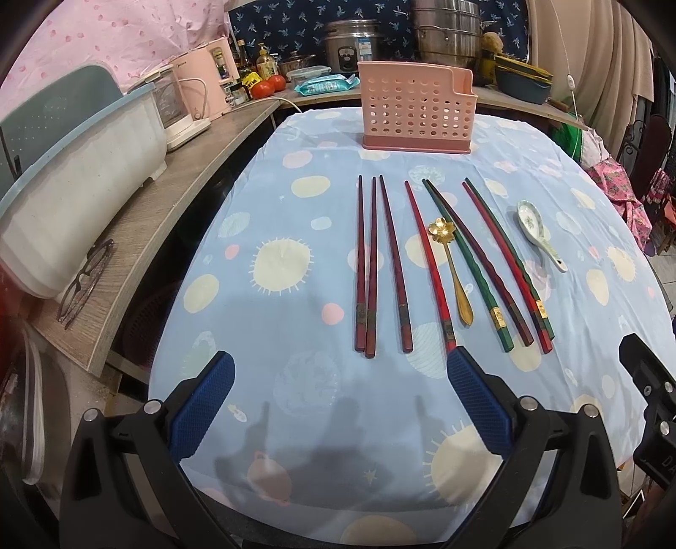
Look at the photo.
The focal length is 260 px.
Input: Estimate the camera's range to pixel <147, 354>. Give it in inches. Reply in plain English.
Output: The depth of pixel <147, 354> is 15.6 in.
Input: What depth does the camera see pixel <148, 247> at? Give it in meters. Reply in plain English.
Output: In camera coordinates, pixel <148, 247> has a depth of 0.239 m.
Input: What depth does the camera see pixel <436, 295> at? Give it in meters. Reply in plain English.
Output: From where the picture was taken, pixel <436, 295> is about 0.212 m away.
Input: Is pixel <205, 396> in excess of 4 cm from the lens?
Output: yep
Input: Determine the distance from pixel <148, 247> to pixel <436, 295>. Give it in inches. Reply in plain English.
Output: A string stretched from pixel <148, 247> to pixel <436, 295> would measure 12.1 in.
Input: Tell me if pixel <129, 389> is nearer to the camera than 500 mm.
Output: yep
